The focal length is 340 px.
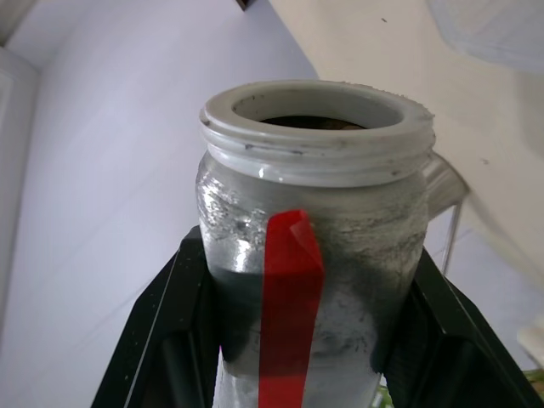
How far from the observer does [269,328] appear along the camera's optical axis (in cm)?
6.1

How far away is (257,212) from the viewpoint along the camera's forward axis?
0.190 ft

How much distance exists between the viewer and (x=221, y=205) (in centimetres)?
6.1

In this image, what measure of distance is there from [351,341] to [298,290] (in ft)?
0.06

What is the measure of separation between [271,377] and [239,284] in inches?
0.88

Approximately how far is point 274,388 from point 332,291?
0.03 metres

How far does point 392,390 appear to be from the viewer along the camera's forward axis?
0.08m

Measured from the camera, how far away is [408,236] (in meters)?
0.06

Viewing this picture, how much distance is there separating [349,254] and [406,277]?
14mm

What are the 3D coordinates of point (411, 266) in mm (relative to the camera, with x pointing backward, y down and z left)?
(-63, 12, -26)

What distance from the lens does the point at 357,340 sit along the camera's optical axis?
0.213 ft

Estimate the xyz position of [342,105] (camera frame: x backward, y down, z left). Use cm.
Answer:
(-7.2, -2.1, -1.5)

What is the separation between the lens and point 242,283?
63 millimetres

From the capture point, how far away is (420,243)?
0.06 m

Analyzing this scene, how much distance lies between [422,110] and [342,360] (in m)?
0.05

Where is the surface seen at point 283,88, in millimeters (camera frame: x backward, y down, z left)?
(-71, -25, -2)

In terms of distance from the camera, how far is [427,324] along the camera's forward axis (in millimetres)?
61
